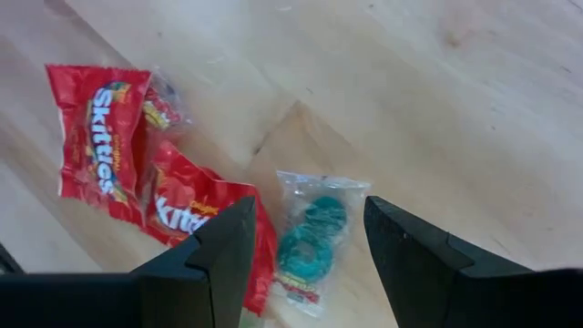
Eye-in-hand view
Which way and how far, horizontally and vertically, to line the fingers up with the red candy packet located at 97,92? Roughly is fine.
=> Just 11 centimeters left and 4 centimeters up.
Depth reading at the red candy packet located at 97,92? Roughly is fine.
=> Its depth is about 16 centimeters.
